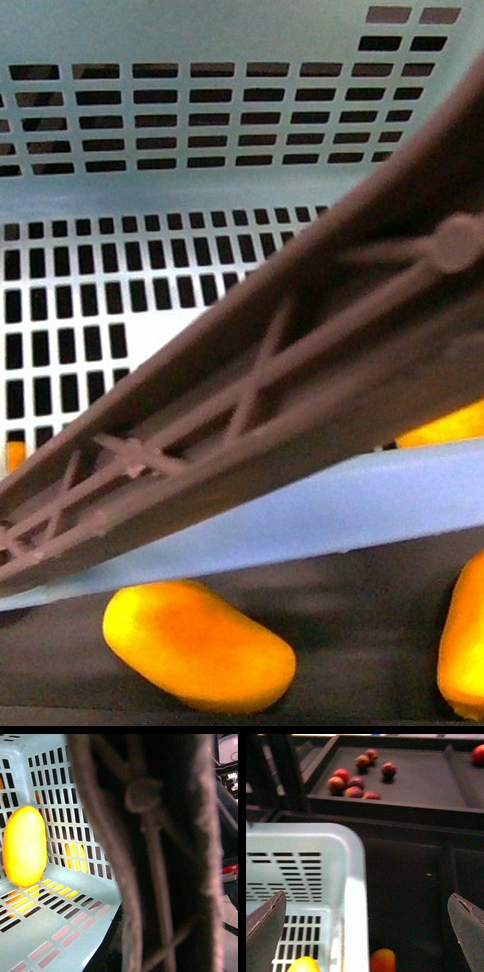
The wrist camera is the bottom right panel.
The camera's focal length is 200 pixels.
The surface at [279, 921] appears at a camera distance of 3.5 in.
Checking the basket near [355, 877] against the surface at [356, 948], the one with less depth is the surface at [356, 948].
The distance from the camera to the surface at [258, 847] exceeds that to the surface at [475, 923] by 5.2 in.
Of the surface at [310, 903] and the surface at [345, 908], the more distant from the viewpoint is the surface at [310, 903].
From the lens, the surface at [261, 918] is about 2.9 in away.
